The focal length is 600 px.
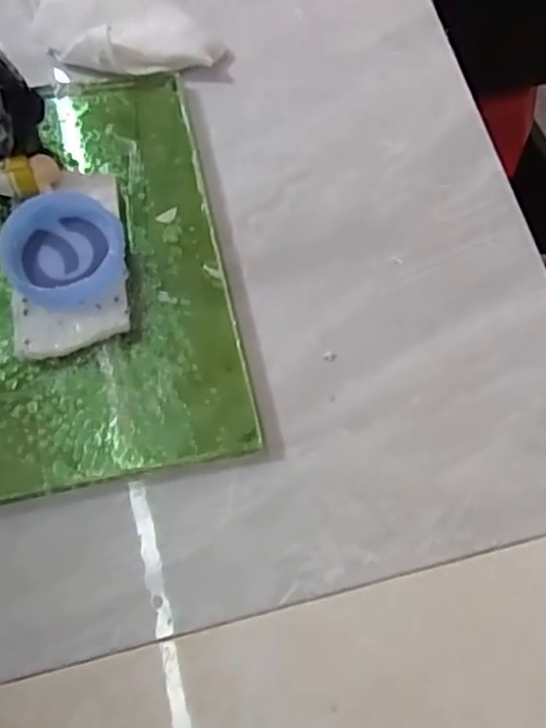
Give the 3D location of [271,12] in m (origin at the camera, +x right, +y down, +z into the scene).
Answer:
(0.000, -0.096, 0.177)

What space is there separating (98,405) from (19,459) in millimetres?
19

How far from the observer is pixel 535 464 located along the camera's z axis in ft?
0.42

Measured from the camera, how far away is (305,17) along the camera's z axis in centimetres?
17.6

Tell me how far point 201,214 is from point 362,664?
10.7 cm

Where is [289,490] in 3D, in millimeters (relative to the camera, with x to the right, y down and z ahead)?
(4, 28, 128)

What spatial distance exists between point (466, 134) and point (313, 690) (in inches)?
5.49

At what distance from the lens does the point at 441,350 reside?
13.9 centimetres

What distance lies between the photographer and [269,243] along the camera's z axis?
150 mm

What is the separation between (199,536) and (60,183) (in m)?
0.09

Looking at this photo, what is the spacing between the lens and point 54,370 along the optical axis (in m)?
0.13

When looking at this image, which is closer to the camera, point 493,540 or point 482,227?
point 493,540

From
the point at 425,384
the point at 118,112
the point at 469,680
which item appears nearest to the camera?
the point at 469,680

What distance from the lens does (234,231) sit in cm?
15.1

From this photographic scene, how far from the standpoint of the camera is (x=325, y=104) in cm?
16.5

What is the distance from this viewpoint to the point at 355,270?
5.79 inches

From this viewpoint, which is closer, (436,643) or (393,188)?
(436,643)

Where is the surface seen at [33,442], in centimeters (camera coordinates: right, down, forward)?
(-5.0, 1.7, 12.6)

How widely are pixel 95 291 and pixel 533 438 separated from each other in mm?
102

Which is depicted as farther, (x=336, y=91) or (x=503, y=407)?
(x=336, y=91)

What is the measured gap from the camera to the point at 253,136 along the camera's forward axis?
16.2 centimetres

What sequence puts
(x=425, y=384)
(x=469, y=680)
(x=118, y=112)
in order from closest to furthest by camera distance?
(x=469, y=680)
(x=425, y=384)
(x=118, y=112)

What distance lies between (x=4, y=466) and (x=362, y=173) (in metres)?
0.11
